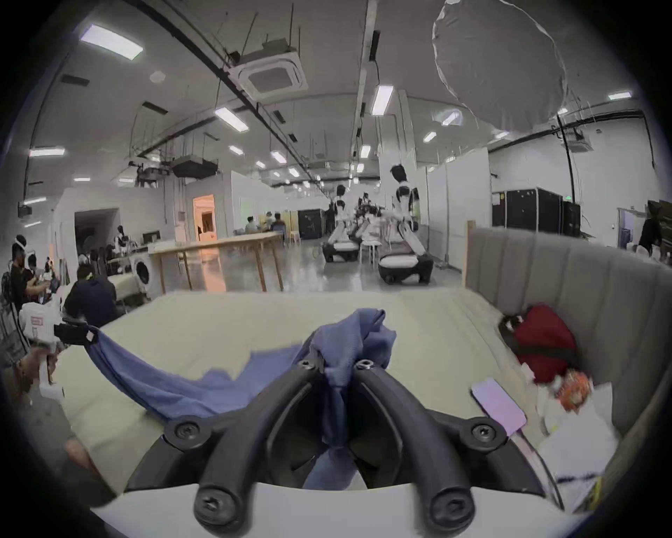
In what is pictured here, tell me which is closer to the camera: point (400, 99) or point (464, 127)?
point (400, 99)

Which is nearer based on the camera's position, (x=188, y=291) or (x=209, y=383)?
(x=209, y=383)

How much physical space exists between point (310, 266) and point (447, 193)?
2.85m

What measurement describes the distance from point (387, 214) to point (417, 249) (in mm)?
620

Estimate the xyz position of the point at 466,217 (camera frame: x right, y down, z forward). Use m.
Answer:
(1.865, -0.741, 2.402)

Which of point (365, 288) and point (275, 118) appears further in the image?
point (275, 118)

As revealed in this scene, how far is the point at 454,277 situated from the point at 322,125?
301.95 inches

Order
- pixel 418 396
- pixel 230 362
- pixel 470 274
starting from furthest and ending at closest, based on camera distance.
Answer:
pixel 470 274 > pixel 230 362 > pixel 418 396

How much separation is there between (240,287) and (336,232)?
2.07m

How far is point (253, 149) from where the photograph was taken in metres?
7.41

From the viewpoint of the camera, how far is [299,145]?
26.306 feet

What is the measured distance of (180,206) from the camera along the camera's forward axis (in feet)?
19.76

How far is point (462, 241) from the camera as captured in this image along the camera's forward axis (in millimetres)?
2566

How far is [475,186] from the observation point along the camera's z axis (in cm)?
207.4

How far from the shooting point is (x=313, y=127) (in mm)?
6883

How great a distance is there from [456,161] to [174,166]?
7.58 m

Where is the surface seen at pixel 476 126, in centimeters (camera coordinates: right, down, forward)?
(552.8, -562.9, 514.8)

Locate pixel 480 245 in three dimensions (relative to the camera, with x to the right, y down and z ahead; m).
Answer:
(0.705, -0.117, 0.805)

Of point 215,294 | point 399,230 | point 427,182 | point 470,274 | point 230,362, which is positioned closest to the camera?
point 230,362

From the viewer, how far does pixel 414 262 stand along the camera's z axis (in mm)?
2311

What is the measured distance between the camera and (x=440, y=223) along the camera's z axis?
3.18m

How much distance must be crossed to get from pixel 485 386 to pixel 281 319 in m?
0.74

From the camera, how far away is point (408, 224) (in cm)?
237.5
